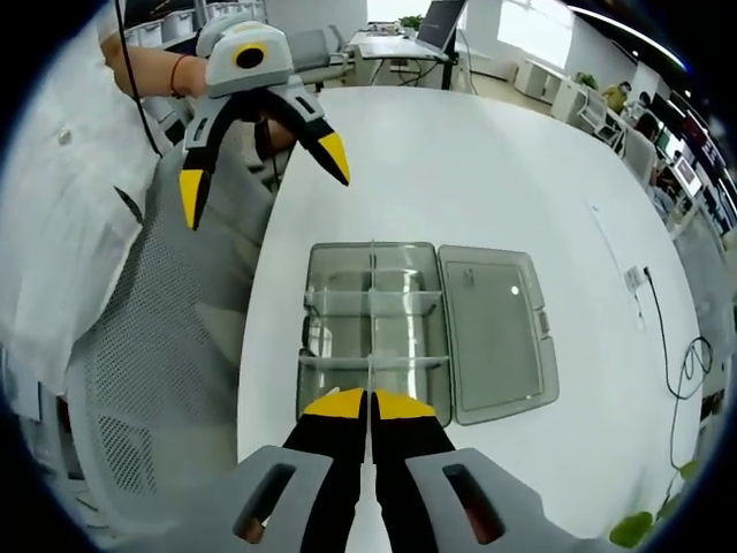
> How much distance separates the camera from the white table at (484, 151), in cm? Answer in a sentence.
The white table at (484, 151) lies at roughly 37.9 centimetres from the camera.
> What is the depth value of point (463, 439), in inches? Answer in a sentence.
Point (463, 439) sits 7.2 inches from the camera.
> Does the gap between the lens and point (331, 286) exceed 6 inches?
yes
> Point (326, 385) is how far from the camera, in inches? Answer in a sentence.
The estimated depth of point (326, 385) from the camera is 8.3 inches.
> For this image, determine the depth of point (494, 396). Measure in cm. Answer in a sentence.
Looking through the camera, point (494, 396) is about 17.6 centimetres away.
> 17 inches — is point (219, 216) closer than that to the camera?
yes
